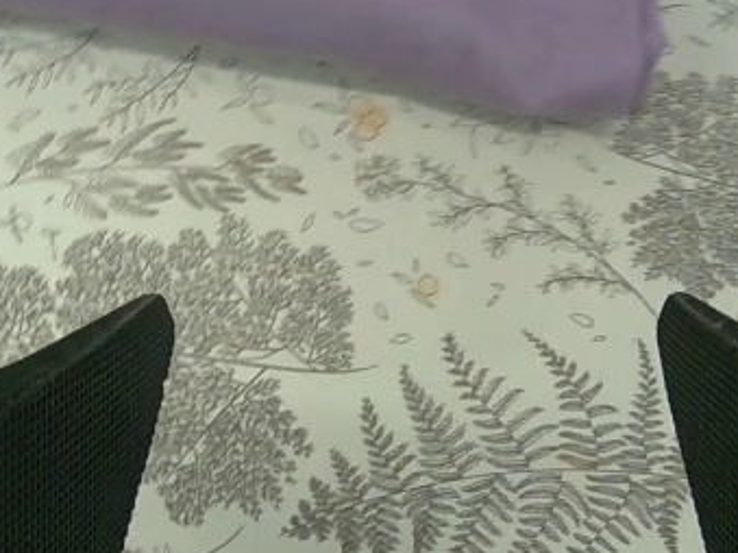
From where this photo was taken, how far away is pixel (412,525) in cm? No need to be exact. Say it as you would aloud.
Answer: thirty-one centimetres
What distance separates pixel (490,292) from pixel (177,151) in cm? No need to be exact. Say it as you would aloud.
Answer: thirteen centimetres
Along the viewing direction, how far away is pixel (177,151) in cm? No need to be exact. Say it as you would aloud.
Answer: thirty-two centimetres
